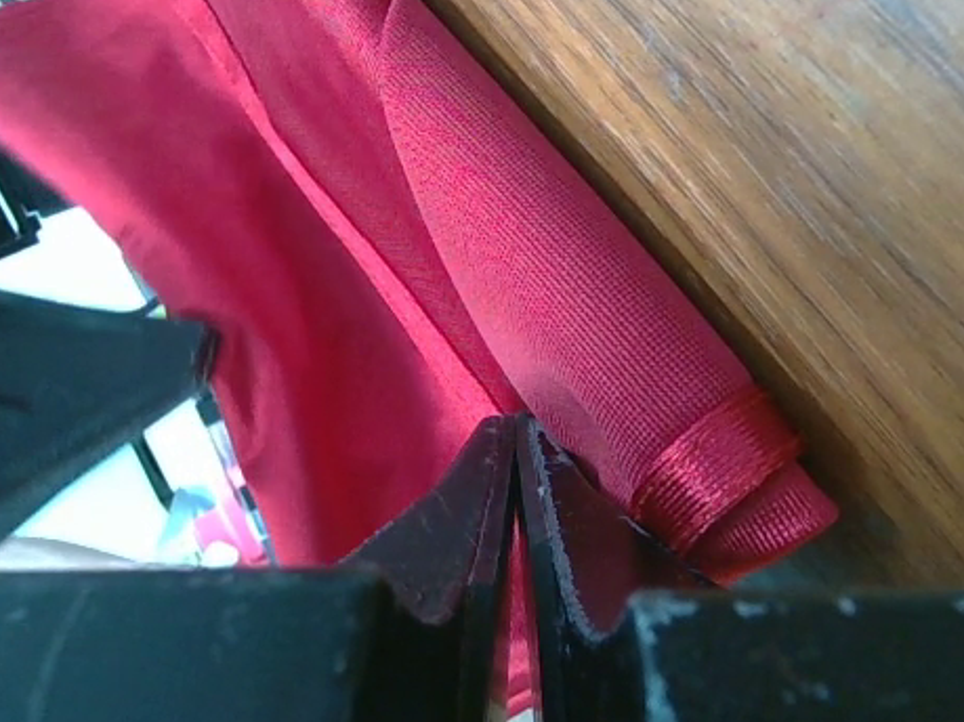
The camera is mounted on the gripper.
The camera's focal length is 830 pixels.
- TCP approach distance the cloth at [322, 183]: 55 millimetres
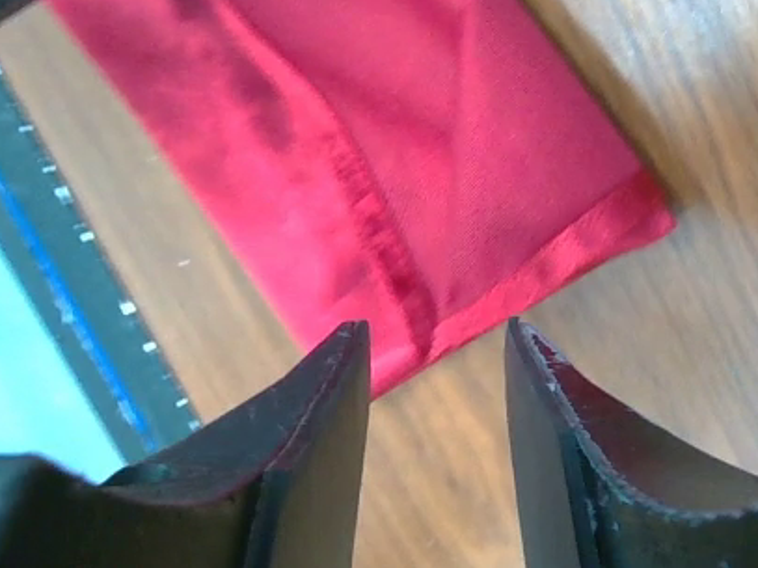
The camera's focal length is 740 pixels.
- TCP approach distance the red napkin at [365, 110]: 89 millimetres
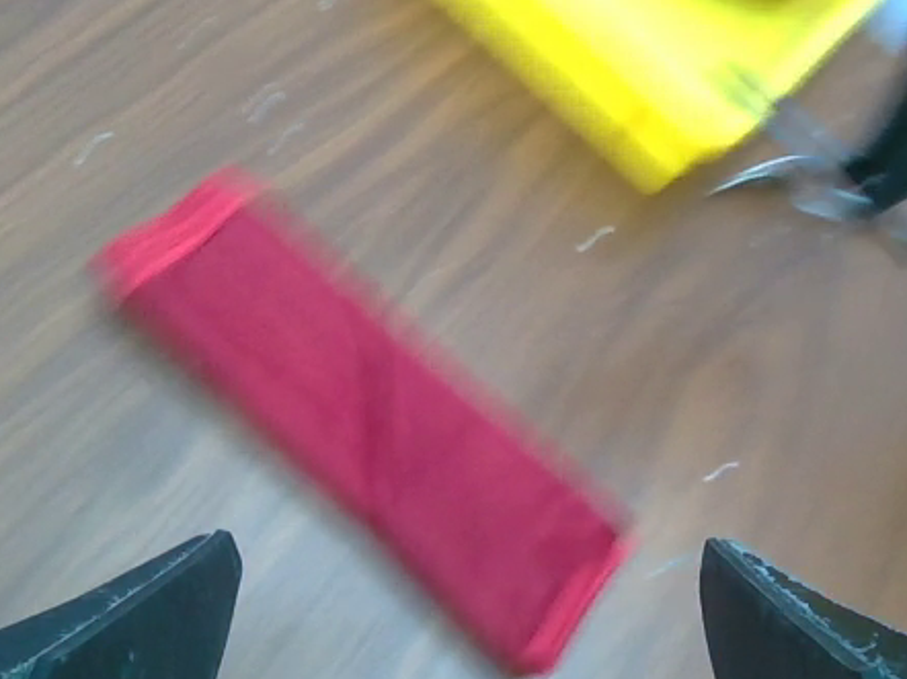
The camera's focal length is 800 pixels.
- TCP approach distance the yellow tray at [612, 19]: 356 millimetres
